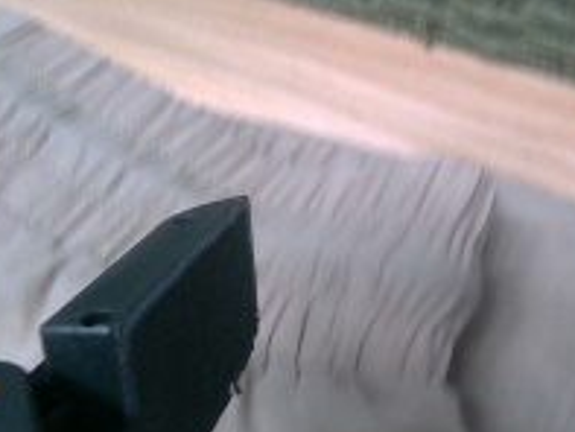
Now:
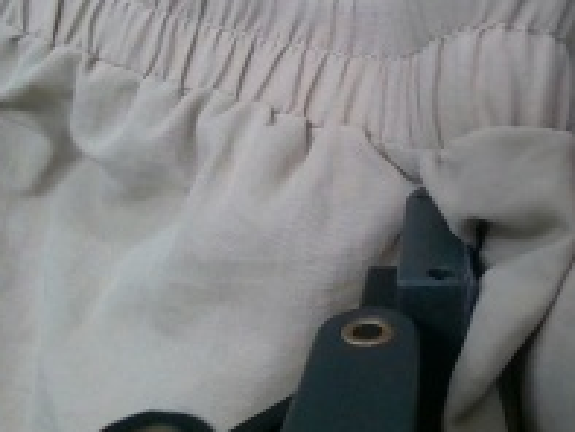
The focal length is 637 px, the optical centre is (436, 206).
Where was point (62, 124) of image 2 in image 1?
out of view
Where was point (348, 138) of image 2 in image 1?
out of view
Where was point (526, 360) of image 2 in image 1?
out of view
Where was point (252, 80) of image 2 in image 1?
out of view
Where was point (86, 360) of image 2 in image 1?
out of view
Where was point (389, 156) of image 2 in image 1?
out of view
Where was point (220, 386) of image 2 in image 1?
out of view
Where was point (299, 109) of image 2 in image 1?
out of view
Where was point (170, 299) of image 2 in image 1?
out of view
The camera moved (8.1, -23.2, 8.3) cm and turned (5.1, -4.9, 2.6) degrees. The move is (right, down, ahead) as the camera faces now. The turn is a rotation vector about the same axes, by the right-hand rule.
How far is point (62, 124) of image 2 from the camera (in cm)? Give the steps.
In image 1: out of view, so can't triangulate
Depth ~ 15.6 cm
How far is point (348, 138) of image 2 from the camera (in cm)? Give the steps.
In image 1: out of view, so can't triangulate
Depth ~ 12.1 cm
